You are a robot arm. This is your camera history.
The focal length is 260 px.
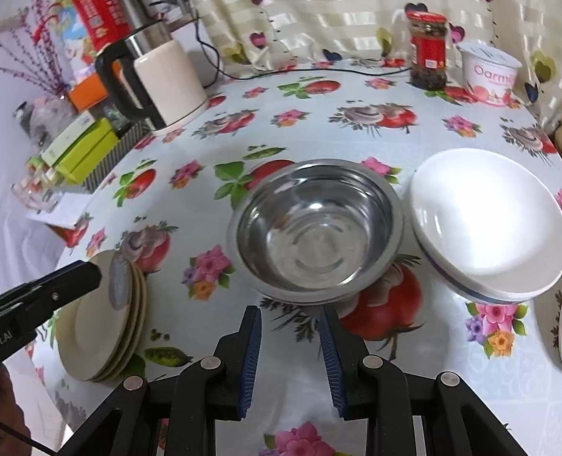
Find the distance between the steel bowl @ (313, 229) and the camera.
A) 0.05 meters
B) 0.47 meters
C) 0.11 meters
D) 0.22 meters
D)

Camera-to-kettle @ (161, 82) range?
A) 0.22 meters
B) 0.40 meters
B)

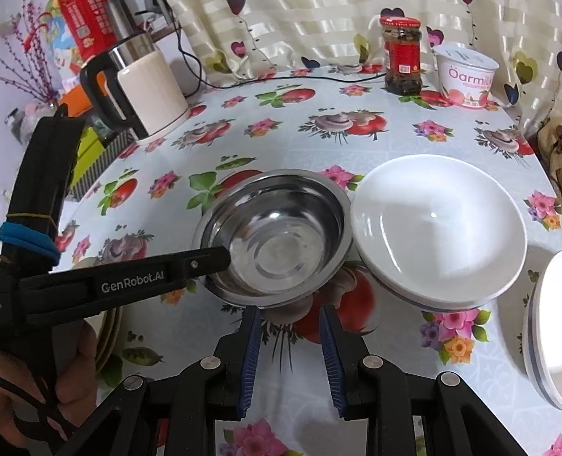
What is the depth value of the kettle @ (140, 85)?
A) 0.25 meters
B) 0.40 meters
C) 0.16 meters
B)

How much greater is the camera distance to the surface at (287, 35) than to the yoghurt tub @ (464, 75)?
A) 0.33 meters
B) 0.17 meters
B)

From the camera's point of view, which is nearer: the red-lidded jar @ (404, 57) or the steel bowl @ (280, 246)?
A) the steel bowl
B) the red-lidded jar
A)

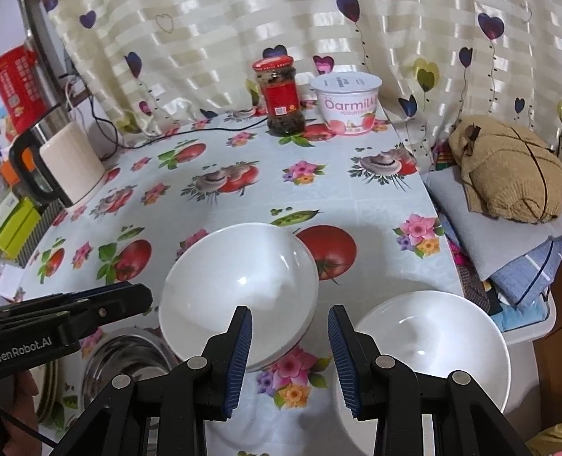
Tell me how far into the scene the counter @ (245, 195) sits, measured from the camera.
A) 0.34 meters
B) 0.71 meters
A)

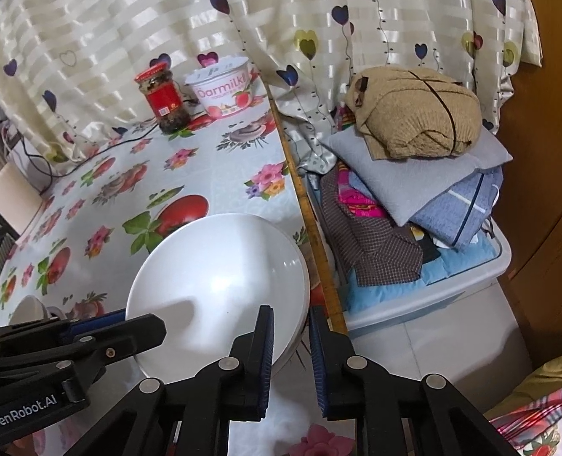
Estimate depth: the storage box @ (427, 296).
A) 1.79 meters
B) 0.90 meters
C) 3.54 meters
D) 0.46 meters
D)

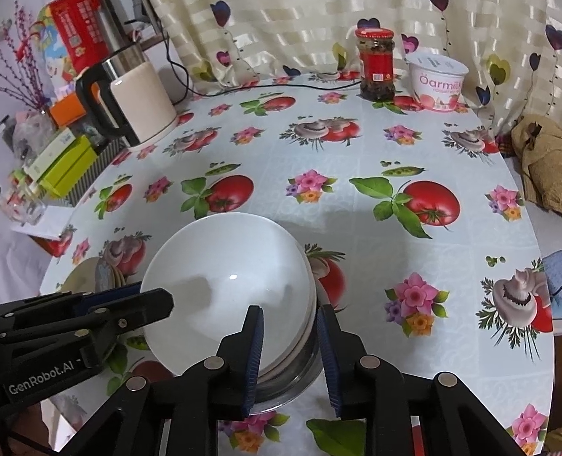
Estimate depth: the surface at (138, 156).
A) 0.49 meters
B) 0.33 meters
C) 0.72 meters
A)

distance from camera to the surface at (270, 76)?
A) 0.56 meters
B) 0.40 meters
A)

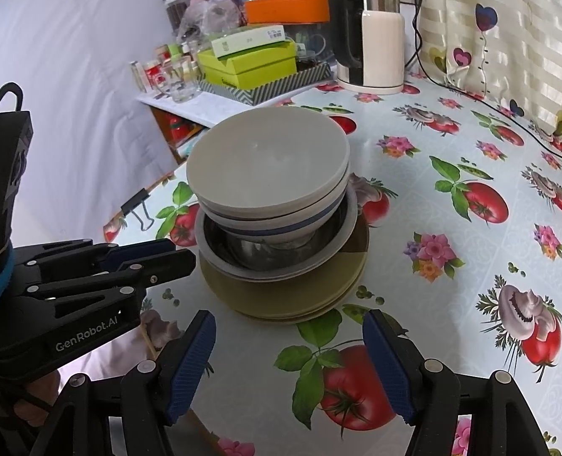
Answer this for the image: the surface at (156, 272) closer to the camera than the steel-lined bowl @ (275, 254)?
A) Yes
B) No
A)

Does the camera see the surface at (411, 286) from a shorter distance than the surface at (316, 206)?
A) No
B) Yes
A)

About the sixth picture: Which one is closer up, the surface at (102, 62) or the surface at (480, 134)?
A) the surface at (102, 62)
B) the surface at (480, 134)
B)

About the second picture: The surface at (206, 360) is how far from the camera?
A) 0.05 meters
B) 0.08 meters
B)

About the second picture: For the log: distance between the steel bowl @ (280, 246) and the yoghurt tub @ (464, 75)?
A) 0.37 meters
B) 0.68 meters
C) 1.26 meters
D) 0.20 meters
A)

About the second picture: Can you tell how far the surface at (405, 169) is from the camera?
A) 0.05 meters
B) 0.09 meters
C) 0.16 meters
C)

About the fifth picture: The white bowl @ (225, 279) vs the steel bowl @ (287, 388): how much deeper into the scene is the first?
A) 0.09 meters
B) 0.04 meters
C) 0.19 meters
B)

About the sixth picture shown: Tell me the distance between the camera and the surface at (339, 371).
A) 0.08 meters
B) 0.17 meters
B)

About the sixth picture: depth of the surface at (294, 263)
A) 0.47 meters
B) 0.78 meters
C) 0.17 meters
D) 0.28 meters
C)

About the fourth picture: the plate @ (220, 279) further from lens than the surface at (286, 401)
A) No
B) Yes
B)

